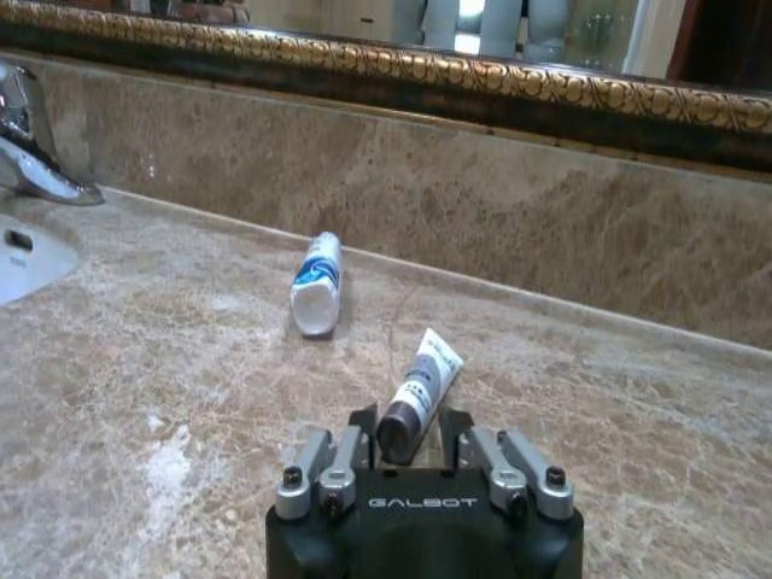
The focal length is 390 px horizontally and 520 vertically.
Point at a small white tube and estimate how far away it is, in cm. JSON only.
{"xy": [315, 294], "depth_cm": 29.2}
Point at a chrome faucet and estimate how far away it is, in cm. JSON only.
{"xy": [30, 169], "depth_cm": 48.1}
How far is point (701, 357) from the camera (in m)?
0.371
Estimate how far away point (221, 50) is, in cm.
47.3
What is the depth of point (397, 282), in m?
0.422
